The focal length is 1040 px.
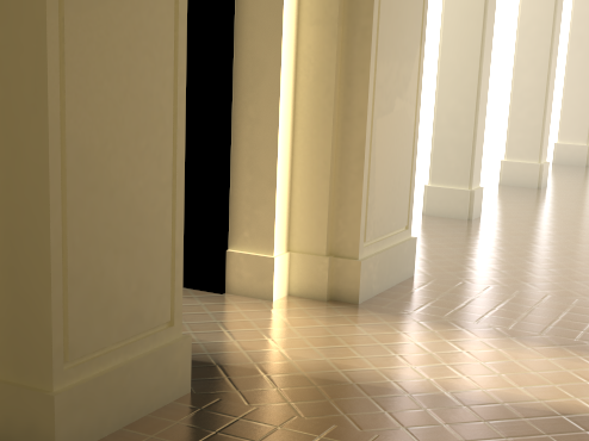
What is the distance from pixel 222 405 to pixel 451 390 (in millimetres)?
1741

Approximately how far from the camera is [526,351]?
28.7 feet

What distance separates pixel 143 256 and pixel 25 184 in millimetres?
1093

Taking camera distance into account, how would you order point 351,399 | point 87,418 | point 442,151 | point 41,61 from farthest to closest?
point 442,151
point 351,399
point 87,418
point 41,61

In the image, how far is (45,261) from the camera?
5929 millimetres

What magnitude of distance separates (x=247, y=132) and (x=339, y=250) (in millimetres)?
1429

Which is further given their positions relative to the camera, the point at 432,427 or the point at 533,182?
the point at 533,182

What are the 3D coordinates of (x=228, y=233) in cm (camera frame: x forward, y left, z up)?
(1013, 64, -13)

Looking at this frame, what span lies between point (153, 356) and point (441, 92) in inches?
351

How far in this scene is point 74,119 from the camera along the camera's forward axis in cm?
597

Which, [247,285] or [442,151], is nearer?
[247,285]

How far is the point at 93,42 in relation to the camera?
605 centimetres

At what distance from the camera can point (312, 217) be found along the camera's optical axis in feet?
33.0

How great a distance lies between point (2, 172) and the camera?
5.97 m

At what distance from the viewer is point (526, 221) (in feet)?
49.2

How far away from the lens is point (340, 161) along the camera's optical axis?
9.96 m

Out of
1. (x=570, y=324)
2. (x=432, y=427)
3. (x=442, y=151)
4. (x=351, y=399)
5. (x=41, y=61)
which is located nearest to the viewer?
(x=41, y=61)

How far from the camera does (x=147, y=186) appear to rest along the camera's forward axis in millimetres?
6696

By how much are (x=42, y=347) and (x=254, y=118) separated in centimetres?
432

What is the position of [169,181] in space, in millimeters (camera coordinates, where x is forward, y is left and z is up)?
(6926, 826, 253)

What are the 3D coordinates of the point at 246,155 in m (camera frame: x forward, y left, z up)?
(9.95, 0.46, 0.61)

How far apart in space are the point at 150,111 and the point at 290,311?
3485 mm

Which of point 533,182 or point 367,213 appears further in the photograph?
point 533,182
